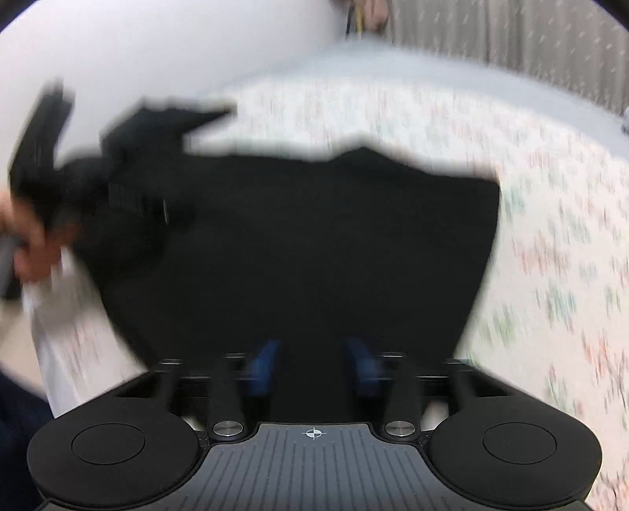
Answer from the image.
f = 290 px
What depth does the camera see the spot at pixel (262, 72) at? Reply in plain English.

The distance from the camera to the spot at pixel (262, 72) is 79.1 centimeters.

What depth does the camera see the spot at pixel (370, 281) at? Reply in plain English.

The distance from the camera to the spot at pixel (370, 281) is 21.1 centimeters.

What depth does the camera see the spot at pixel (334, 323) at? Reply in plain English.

The distance from the camera to the spot at pixel (334, 323) is 17.6 centimeters.

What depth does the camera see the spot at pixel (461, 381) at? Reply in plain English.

The distance from the camera to the spot at pixel (461, 381) is 7.5 centimeters.

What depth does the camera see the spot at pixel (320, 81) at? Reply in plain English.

The distance from the camera to the spot at pixel (320, 81) is 61.2 centimeters.

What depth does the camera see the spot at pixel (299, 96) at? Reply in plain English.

The distance from the camera to the spot at pixel (299, 96) is 54.4 centimeters.

